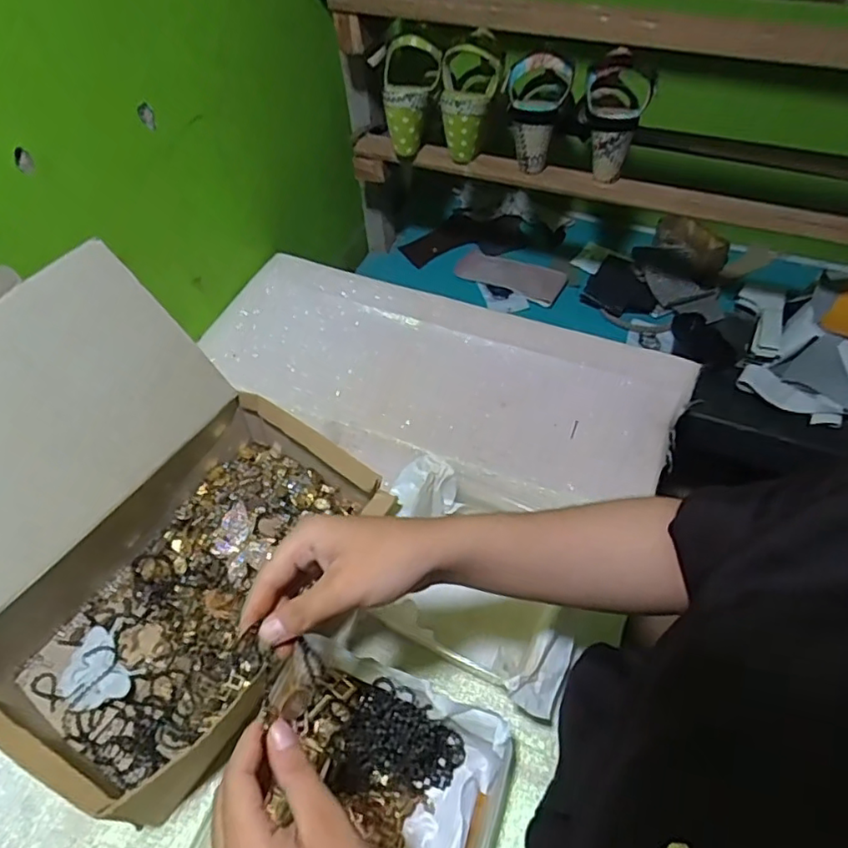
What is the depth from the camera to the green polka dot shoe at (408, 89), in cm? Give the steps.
Edge pixels: (416, 34), (401, 159)
True size parallel to the image plane ≈ 17.0 cm
Size in pixels = sqrt((416 - 401)^2 + (159 - 34)^2) = 126 px
Focal length ≈ 600 px
Depth = focal length * true size / size in pixels = 600 * 17.0 / 126 = 81.0 cm
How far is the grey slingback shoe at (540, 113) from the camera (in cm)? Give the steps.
Edge pixels: (560, 56), (521, 171)
True size parallel to the image plane ≈ 15.7 cm
Size in pixels = sqrt((560 - 521)^2 + (171 - 56)^2) = 121 px
Depth = focal length * true size / size in pixels = 600 * 15.7 / 121 = 77.9 cm
